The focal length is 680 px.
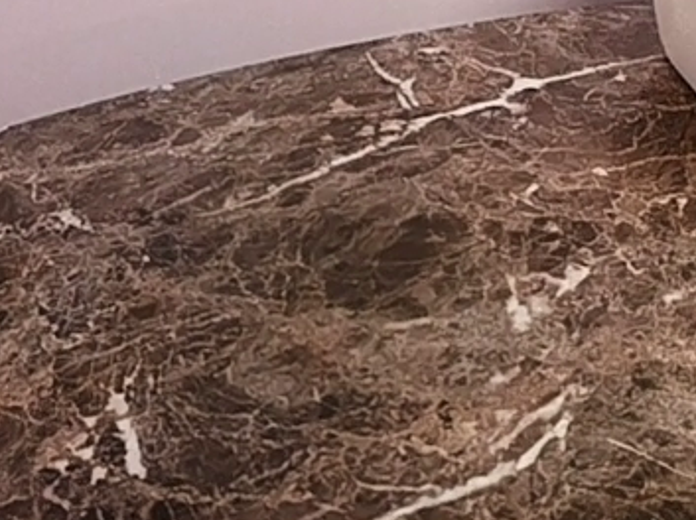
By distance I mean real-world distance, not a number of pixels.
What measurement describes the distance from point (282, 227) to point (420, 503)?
0.463 feet

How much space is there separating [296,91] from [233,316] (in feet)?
0.55

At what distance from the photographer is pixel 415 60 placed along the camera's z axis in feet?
1.29

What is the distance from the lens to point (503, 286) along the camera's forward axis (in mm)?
257

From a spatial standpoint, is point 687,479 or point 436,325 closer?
point 687,479

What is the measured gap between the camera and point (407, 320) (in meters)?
0.25

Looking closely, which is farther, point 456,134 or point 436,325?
point 456,134

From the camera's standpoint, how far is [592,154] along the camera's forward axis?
12.24 inches

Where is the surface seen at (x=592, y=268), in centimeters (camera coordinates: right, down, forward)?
(9.8, 0.4, 25.9)

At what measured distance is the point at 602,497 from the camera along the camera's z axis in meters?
0.19

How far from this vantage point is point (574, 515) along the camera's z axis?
0.19 m

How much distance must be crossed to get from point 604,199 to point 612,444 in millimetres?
123

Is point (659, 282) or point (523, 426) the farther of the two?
point (659, 282)

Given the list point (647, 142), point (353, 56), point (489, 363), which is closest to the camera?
point (489, 363)

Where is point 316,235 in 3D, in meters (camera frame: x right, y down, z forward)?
(-0.013, -0.011, 0.289)

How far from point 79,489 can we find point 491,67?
1.006ft

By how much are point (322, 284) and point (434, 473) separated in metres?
0.09

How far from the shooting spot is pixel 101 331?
10.24 inches

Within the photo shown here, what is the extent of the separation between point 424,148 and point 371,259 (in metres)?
0.08

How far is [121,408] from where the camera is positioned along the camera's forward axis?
23.2 cm

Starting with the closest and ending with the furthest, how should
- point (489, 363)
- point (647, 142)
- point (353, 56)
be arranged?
point (489, 363), point (647, 142), point (353, 56)

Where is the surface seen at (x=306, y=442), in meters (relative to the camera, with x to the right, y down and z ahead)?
(-0.013, 0.060, 0.217)

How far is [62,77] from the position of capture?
41.5cm
